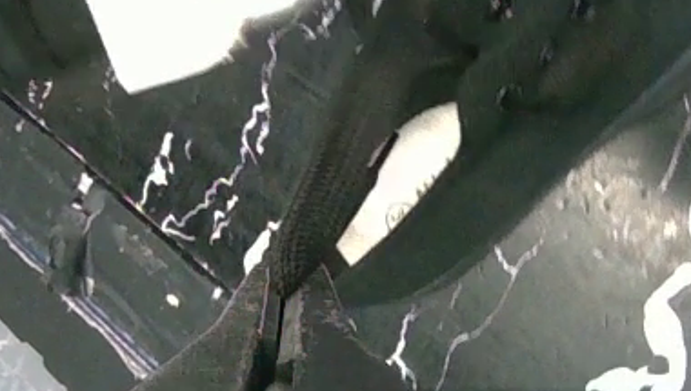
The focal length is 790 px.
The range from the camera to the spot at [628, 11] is 22 cm.
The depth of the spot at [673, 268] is 26 cm.
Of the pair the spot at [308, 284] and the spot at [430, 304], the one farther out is the spot at [430, 304].
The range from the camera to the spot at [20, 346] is 44 cm.
